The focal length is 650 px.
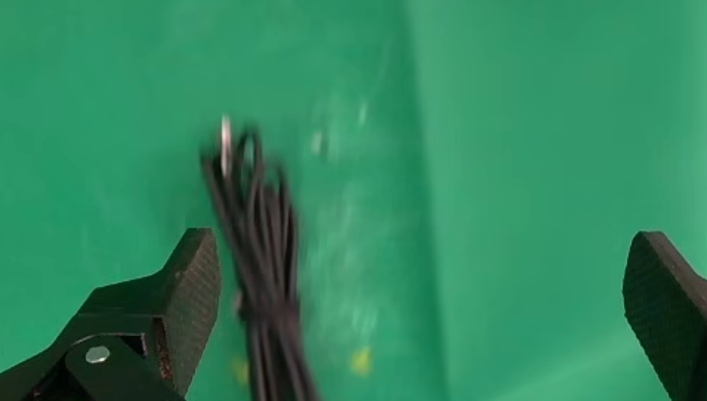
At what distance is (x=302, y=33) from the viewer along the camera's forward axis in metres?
0.322

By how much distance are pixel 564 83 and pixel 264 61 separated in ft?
0.489

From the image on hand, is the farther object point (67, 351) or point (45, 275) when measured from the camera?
point (45, 275)

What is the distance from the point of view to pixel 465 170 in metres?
0.321

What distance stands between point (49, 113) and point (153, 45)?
0.064m

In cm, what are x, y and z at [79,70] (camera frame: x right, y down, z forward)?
(-13.8, -6.6, 33.2)

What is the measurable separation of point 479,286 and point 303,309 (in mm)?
91

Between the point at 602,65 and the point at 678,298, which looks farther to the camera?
the point at 602,65

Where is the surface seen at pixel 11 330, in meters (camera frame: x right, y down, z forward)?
(-0.180, 0.069, 0.347)

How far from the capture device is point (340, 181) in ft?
1.071

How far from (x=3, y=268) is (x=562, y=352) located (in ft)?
0.967

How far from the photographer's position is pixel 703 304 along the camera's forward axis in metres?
0.121

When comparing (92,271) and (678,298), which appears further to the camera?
(92,271)

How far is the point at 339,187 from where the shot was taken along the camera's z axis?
1.072ft

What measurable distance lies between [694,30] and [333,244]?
0.207m

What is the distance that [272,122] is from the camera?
1.072 feet

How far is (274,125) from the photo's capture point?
32.7cm

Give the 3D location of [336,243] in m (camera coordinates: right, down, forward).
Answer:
(-0.008, 0.022, 0.329)

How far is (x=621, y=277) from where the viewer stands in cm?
32.0

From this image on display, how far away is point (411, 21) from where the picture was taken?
31.7 cm

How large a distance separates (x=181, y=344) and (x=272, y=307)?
7.29 inches
